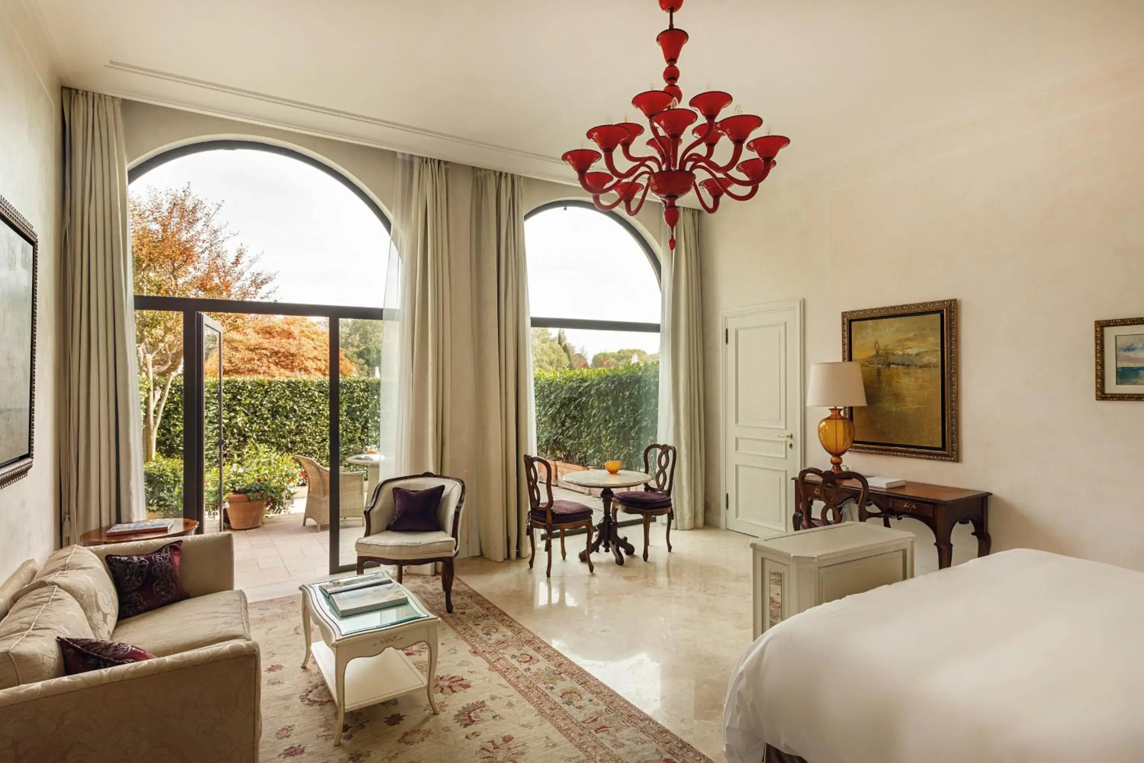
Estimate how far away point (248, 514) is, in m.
4.54
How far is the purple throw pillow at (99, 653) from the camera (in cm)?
186.4
